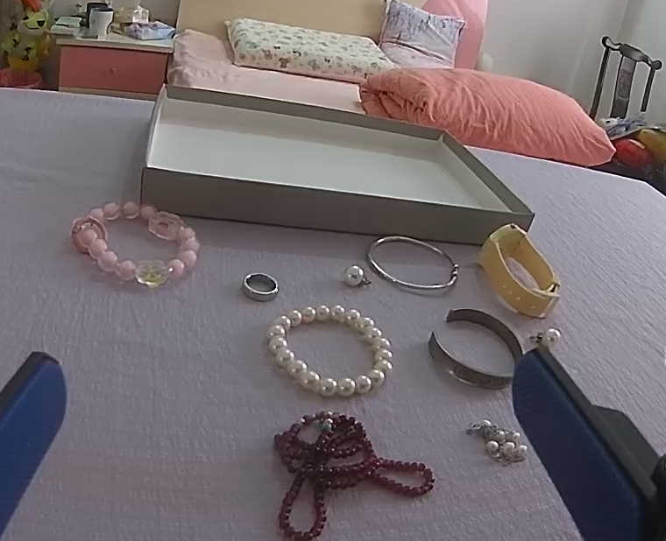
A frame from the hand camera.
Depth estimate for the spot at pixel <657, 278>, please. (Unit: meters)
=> Roughly 0.496 meters
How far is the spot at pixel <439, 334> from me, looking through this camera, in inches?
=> Roughly 13.3 inches
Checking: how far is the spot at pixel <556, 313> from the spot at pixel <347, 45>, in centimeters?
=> Roughly 198.2 centimeters
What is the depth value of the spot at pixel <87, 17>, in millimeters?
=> Roughly 1844 millimeters
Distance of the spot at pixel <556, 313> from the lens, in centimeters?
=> Roughly 39.0 centimeters
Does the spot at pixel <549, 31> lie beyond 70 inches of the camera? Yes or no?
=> Yes
